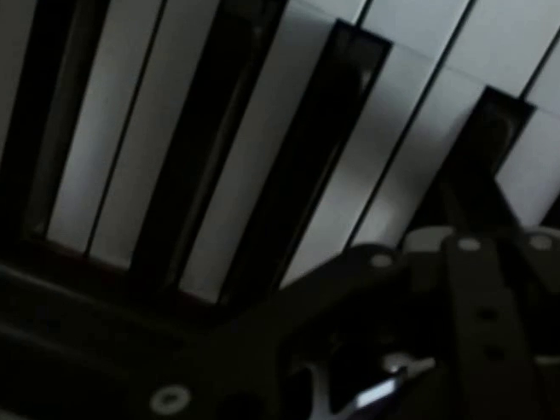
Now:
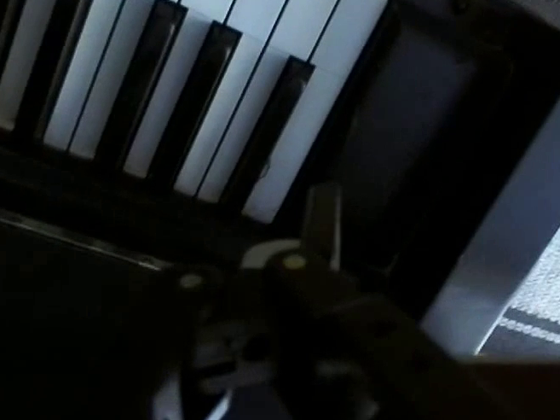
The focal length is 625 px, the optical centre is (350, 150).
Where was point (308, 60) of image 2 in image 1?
[522, 94]
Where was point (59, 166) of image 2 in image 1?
[67, 284]
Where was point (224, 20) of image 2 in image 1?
[359, 18]
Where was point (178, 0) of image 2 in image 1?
out of view
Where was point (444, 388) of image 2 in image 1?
on the gripper
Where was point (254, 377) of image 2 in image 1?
on the gripper
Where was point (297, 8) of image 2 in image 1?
out of view
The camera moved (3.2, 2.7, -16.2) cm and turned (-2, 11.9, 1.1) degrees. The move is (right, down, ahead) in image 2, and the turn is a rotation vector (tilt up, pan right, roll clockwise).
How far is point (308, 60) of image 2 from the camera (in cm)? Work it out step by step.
Match in image 1: (522, 94)
Lens distortion: small
With the camera's turn undone = (522, 94) rotated by (2, -11.9, -1.1) degrees = (387, 72)
Disparity in x = 387 - 308 = 79 px
Pixels from centre = 387 - 350 = 37 px
Depth = (focal length × move right - pixels from centre × move ahead) / disparity = (625 × 3.2 - 37 × (-16.2)) / 79 = (2000 - (-599.4)) / 79 = 2599.4 / 79 = 32.9 cm
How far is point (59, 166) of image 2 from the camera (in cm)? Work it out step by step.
Match in image 1: (67, 284)
Lens distortion: small
With the camera's turn undone = (67, 284) rotated by (2, -11.9, -1.1) degrees = (-102, 284)
Disparity in x = -102 - 59 = -161 px
Pixels from centre = -102 - 350 = -452 px
Depth = (focal length × move right - pixels from centre × move ahead) / disparity = (625 × 3.2 - (-452) × (-16.2)) / (-161) = (2000 - 7322.4) / (-161) = -5322.4 / (-161) = 33.1 cm
